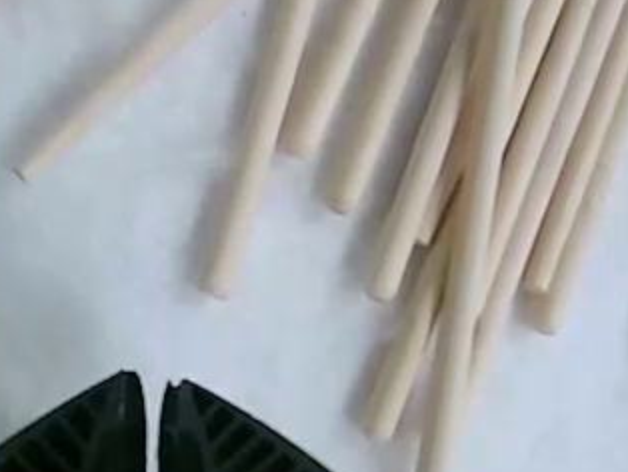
[INFO] camera-to-surface at column 71, row 427 distance: 0.114 m.
[INFO] the surface at column 573, row 97 depth from viewpoint: 0.189 m.
[INFO] sensor-to-surface at column 373, row 185 distance: 0.174 m.
[INFO] depth of the surface at column 433, row 241: 0.178 m.
[INFO] the surface at column 373, row 185 to the surface at column 461, row 275 straight line: 0.023 m.
[INFO] the surface at column 131, row 205 → the surface at column 573, row 97 length: 0.091 m.
[INFO] point-to-point distance the surface at column 551, row 409–the surface at column 71, row 427: 0.109 m.
